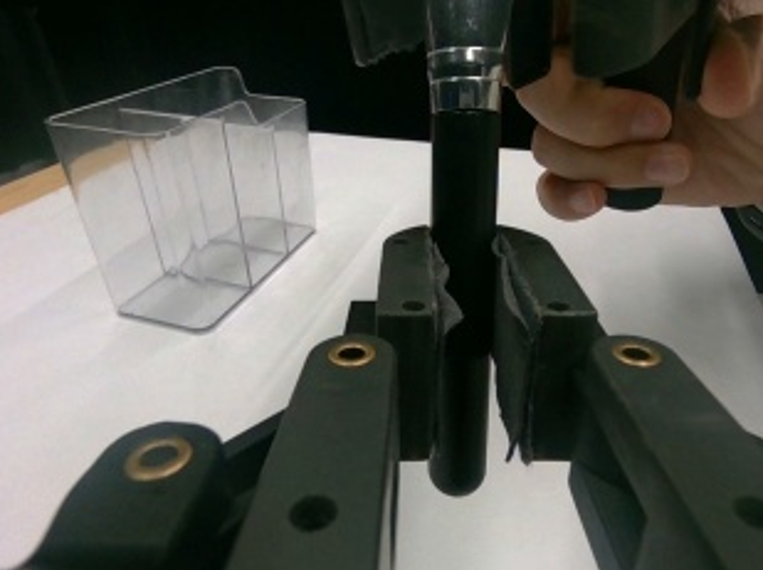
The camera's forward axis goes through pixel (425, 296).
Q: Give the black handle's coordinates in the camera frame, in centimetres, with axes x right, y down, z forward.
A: 0.7, -0.9, 9.6
